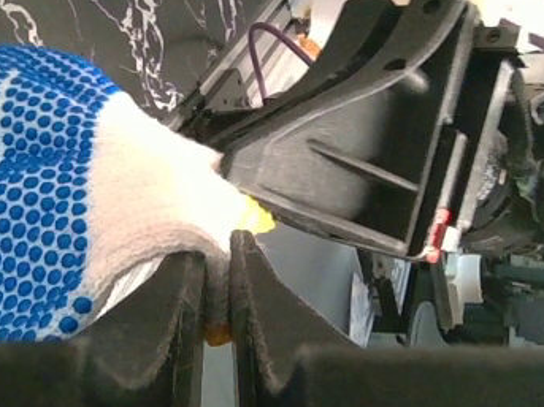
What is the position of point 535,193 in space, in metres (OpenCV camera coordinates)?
(0.118, -0.005, 0.288)

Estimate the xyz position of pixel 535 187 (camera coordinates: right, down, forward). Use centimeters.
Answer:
(11.7, -0.8, 28.7)

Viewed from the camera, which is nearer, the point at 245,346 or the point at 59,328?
the point at 245,346

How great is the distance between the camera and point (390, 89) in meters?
0.229

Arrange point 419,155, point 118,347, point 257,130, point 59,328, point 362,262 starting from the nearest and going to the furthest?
point 118,347
point 59,328
point 257,130
point 419,155
point 362,262

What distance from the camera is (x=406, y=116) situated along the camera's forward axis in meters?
0.235

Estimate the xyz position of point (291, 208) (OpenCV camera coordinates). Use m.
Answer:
(0.006, 0.001, 0.199)

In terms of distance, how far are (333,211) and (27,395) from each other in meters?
0.189

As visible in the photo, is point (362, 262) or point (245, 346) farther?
point (362, 262)

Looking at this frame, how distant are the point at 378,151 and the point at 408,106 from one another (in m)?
0.021

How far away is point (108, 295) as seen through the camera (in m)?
0.131

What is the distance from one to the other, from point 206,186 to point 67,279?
37 mm

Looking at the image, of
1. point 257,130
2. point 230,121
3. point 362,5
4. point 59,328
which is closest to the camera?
point 59,328

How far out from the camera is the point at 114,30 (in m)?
0.448

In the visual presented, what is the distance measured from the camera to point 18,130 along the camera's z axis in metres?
0.148

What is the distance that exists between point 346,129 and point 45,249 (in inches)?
4.64

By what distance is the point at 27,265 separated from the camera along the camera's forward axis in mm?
134

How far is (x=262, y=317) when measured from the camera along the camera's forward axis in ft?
0.298

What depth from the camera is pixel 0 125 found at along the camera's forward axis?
14.9 centimetres

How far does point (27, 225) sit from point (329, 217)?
102 millimetres

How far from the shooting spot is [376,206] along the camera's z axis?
23.2cm

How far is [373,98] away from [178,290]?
0.143m

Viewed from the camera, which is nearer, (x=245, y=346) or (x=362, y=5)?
(x=245, y=346)
